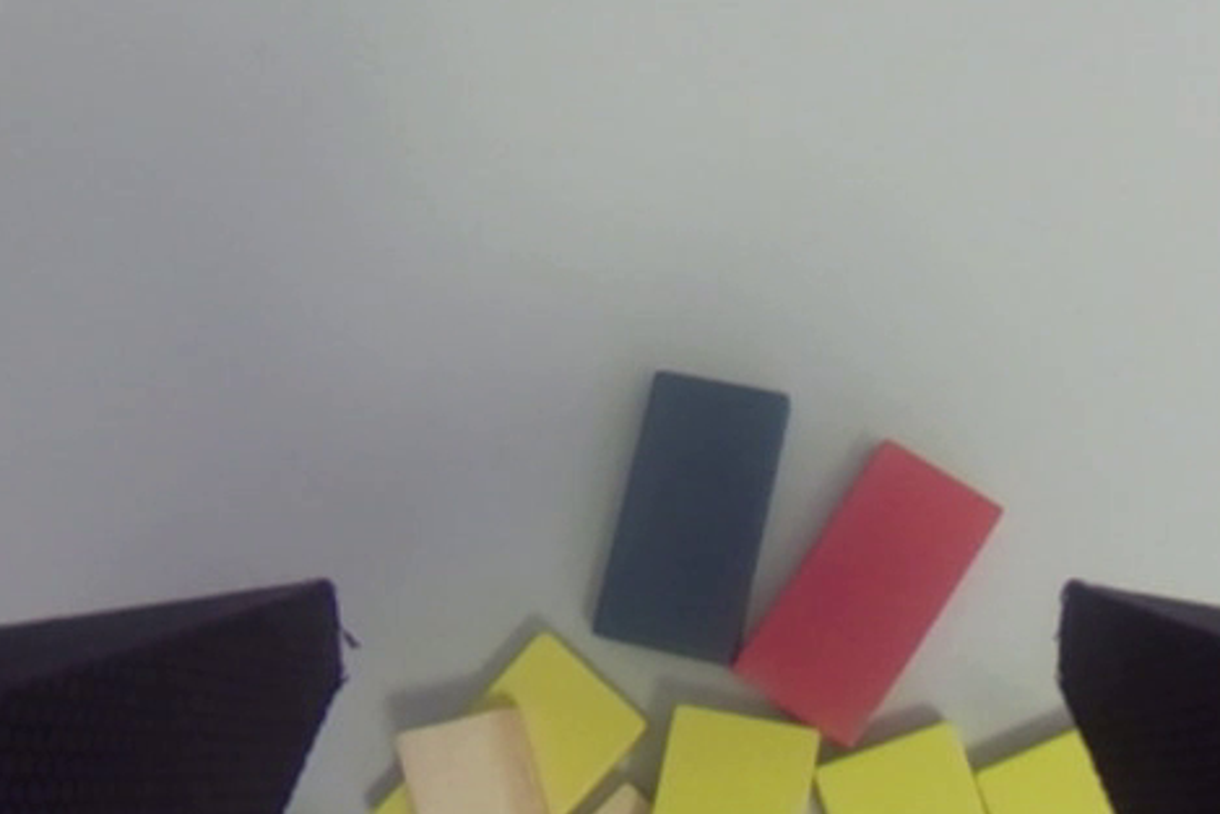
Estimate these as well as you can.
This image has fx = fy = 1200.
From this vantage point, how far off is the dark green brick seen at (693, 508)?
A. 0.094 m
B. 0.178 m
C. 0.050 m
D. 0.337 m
B
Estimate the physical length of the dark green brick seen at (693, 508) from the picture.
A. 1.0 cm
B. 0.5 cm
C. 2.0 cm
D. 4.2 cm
D
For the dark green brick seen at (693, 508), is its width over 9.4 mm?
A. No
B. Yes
B
